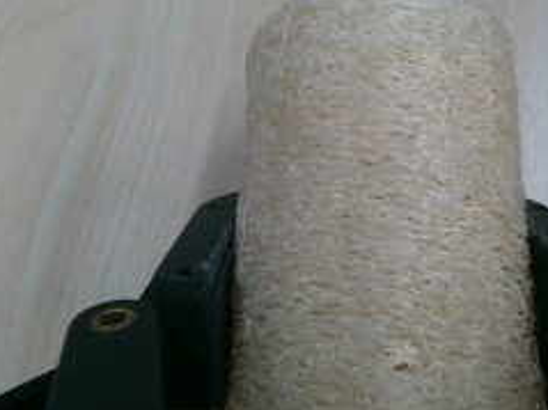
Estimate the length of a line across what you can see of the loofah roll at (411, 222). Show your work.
Physical span: about 3.9 cm
Opposite edges: (239, 222), (523, 222)
Span in the image = 523 - 239 = 284 px
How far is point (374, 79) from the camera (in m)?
0.064
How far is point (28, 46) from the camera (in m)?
0.131
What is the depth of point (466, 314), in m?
0.057
